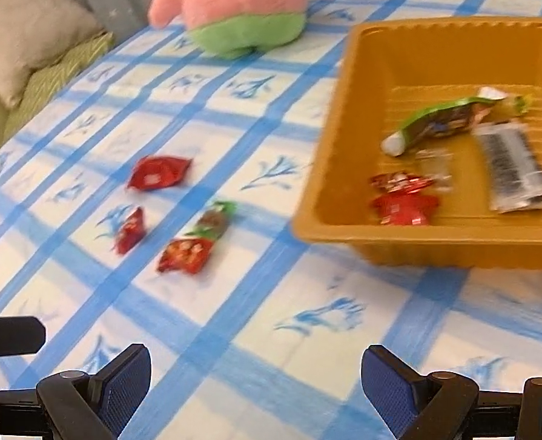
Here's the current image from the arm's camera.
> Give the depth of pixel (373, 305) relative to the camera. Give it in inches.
Around 11 inches
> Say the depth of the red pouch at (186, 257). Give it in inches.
Around 14 inches
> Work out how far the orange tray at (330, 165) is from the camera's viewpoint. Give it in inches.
Around 12 inches
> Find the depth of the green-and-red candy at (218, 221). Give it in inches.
Around 14 inches
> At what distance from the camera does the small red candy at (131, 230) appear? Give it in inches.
Around 15 inches
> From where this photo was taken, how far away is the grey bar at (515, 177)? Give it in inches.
Around 11 inches
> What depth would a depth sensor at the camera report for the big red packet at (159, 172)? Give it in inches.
Around 17 inches
